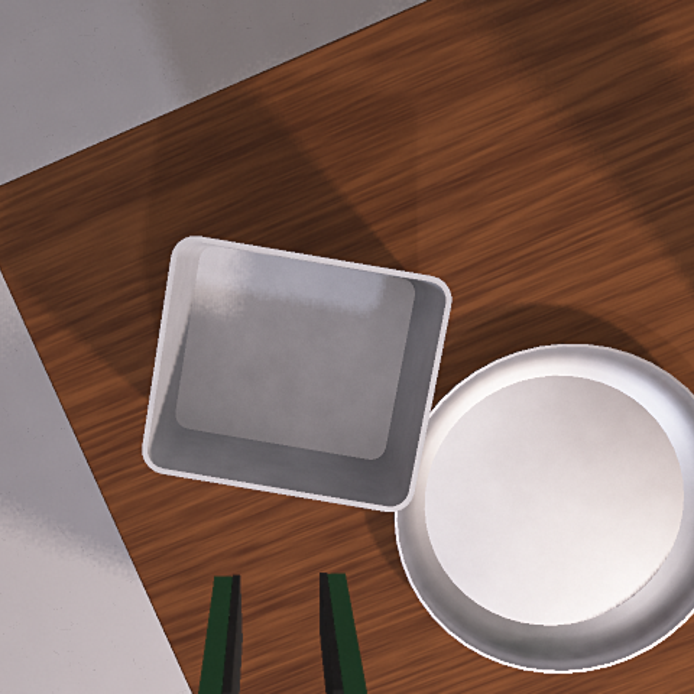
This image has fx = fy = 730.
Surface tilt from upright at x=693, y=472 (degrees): 63
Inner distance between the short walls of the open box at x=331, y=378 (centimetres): 16.0
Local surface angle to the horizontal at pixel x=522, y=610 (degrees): 0
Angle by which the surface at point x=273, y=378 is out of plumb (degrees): 90
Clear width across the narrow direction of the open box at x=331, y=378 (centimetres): 13.8
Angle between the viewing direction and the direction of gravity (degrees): 8
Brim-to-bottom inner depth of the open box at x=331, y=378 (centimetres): 10.8
